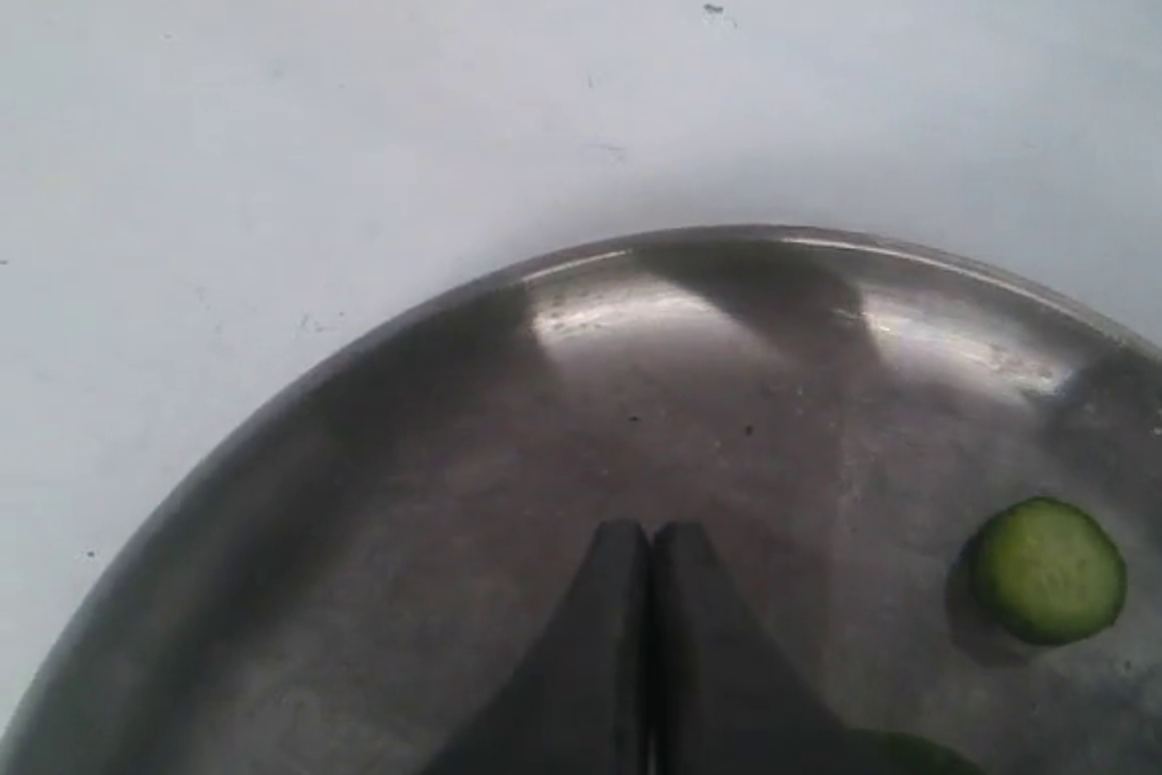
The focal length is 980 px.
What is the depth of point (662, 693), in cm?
9.3
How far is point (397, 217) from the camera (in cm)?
20.8
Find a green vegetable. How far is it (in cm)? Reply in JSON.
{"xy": [1048, 571], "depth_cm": 18.0}
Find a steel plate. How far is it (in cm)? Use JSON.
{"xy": [830, 397], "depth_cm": 20.0}
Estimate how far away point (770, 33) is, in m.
0.238
